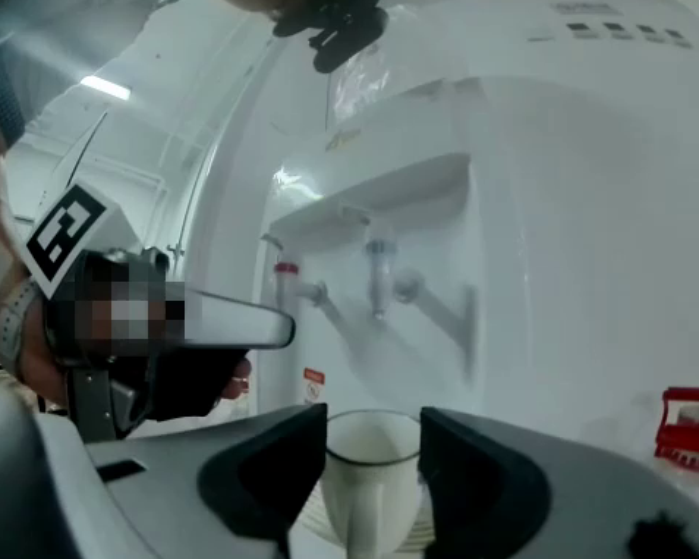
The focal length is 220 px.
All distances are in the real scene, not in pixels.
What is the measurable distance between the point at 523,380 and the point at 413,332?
86mm

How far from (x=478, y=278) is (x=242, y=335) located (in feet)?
0.516

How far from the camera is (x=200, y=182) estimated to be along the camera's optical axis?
662 millimetres

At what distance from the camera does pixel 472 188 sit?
0.135 metres

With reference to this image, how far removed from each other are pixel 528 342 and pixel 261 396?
293 mm

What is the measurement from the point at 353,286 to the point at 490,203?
0.449ft

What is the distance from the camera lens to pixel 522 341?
112mm

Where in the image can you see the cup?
(370,479)

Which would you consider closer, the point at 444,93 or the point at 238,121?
the point at 444,93

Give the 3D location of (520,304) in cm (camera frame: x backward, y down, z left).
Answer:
(-11.7, 1.5, -10.9)

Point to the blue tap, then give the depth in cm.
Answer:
[380, 273], 14.3 cm

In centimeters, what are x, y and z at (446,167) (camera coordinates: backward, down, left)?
(-14.8, -8.5, -7.0)

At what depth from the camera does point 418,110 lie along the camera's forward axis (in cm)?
16.6

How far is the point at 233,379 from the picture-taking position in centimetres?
13.8

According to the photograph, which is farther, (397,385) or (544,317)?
(397,385)

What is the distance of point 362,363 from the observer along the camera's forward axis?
0.626 ft

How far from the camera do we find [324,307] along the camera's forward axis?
0.234 m

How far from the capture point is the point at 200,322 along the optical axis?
109 mm

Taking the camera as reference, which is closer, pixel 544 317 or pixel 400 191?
pixel 544 317
